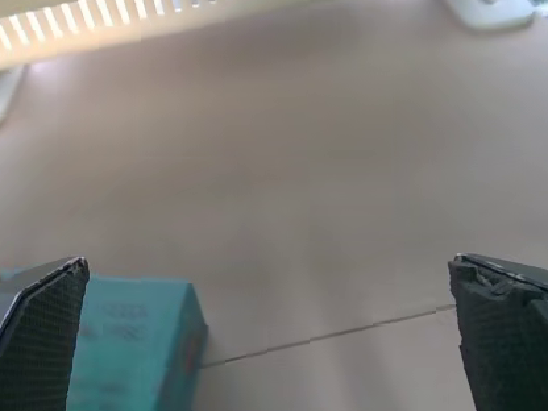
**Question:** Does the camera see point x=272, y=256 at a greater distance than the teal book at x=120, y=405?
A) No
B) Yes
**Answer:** B

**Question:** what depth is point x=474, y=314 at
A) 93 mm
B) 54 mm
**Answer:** A

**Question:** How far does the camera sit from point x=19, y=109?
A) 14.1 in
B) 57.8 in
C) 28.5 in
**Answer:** A

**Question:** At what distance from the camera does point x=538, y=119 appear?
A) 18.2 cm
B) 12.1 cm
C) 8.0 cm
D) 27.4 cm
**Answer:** D

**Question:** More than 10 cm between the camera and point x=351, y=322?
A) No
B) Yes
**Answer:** B

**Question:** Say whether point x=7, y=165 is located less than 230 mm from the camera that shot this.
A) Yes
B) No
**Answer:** B

